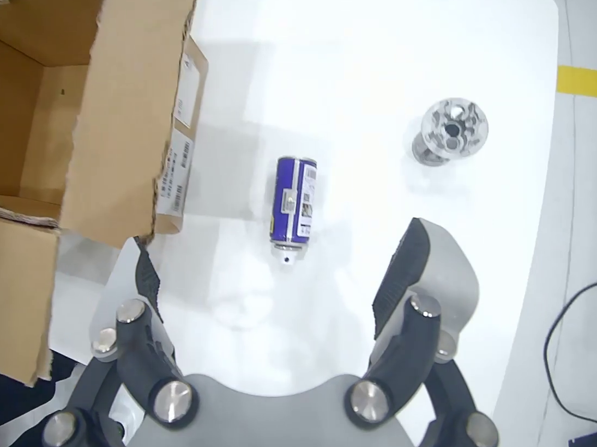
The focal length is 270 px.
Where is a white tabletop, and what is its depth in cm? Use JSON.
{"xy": [379, 32], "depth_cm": 31.0}
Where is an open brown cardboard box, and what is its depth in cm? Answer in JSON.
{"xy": [122, 86], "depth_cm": 17.9}
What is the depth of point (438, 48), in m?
0.29
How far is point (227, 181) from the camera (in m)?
0.33
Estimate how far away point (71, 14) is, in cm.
27.5
